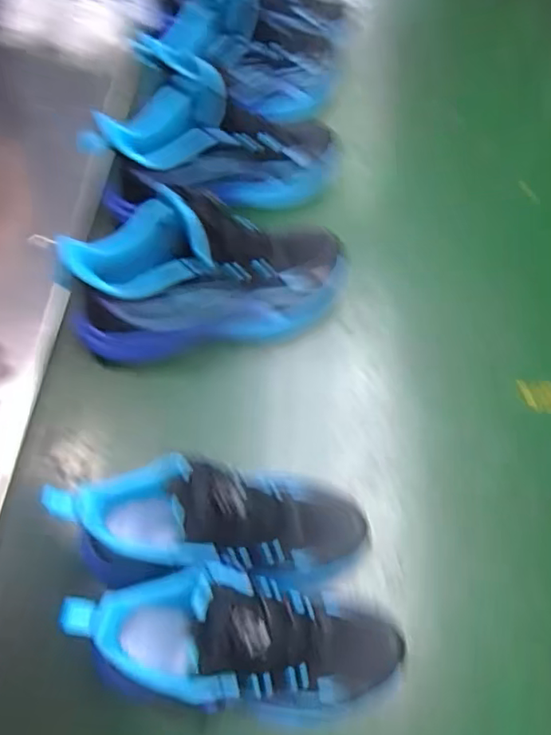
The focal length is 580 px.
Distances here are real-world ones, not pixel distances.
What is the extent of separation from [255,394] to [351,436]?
102mm

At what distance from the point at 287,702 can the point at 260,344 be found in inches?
12.42

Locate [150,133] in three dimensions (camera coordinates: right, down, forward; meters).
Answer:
(-0.130, -0.243, 0.601)

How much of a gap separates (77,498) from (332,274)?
0.332 meters

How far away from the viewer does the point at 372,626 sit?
0.441 meters

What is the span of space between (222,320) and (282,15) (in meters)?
0.501

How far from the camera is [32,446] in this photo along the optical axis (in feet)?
1.788

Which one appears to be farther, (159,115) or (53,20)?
(53,20)

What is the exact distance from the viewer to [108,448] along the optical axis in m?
0.554

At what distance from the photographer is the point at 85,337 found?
0.547 metres

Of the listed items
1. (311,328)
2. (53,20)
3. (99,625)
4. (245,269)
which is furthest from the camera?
(53,20)

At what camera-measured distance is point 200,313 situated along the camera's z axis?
54.9cm

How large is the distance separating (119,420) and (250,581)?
0.229 m

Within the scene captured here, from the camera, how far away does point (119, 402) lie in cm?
56.3

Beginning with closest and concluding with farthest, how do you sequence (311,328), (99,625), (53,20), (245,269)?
(99,625), (245,269), (311,328), (53,20)

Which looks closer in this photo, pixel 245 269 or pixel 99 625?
pixel 99 625

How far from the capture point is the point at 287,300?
57.6 cm

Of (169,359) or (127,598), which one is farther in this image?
(169,359)

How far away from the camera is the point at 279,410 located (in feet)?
1.851

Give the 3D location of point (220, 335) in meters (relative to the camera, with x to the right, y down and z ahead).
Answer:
(-0.054, -0.032, 0.571)

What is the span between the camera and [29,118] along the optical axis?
2.684 feet

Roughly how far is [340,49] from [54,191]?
1.528ft

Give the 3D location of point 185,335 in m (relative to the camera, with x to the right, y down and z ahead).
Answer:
(-0.087, -0.031, 0.557)
